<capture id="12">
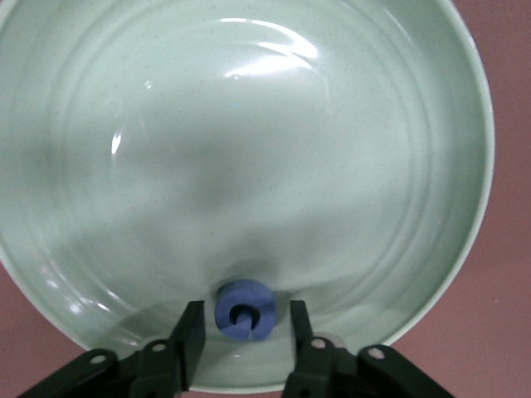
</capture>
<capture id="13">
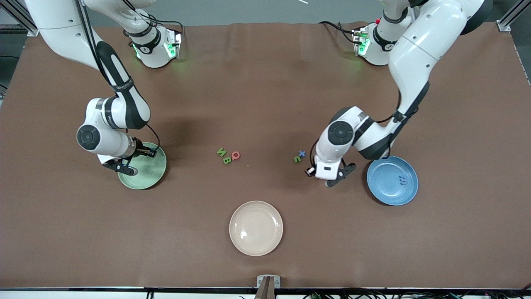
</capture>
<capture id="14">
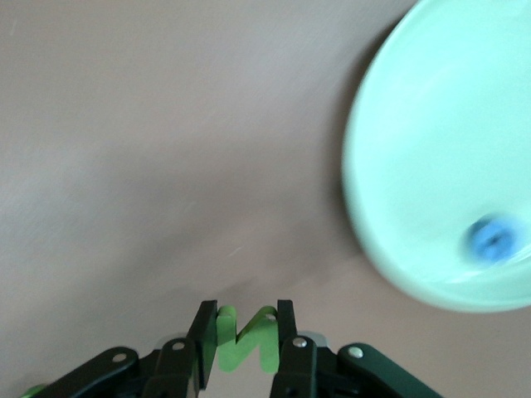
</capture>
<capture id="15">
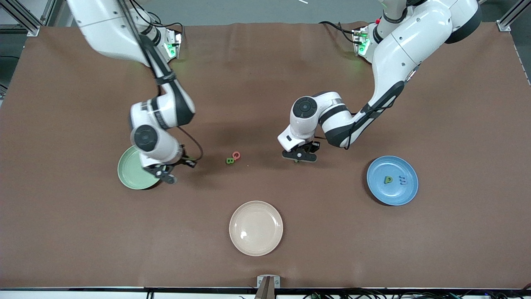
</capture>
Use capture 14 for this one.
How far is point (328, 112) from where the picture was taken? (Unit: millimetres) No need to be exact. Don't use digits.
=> One hundred eighty-nine millimetres.
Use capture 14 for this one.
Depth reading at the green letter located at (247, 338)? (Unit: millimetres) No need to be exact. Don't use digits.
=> One hundred fifty millimetres.
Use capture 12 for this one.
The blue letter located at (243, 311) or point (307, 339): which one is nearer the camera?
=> Point (307, 339).
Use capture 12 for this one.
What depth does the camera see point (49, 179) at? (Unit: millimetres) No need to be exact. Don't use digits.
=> One hundred thirty-six millimetres.
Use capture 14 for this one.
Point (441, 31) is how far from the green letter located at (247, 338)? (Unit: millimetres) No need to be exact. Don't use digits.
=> One hundred ninety-six millimetres.
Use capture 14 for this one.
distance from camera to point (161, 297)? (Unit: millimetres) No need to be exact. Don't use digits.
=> Two hundred nine millimetres.
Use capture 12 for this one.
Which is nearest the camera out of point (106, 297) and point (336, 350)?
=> Point (336, 350).
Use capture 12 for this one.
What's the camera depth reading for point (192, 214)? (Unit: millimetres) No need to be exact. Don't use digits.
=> One hundred fifty-two millimetres.
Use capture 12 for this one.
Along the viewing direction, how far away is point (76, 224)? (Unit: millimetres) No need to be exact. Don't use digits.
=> One hundred forty-six millimetres.
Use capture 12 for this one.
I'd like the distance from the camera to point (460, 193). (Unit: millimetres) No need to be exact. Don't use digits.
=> One hundred thirty-six millimetres.
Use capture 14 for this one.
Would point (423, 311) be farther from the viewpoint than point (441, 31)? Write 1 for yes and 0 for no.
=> 1
